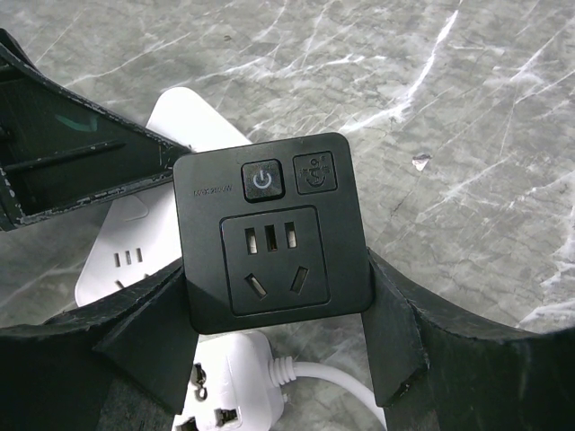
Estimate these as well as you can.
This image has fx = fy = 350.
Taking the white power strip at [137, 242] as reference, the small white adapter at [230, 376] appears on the right side in the photo.
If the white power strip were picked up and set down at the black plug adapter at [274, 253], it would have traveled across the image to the right.
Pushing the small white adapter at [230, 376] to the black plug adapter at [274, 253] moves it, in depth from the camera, closer
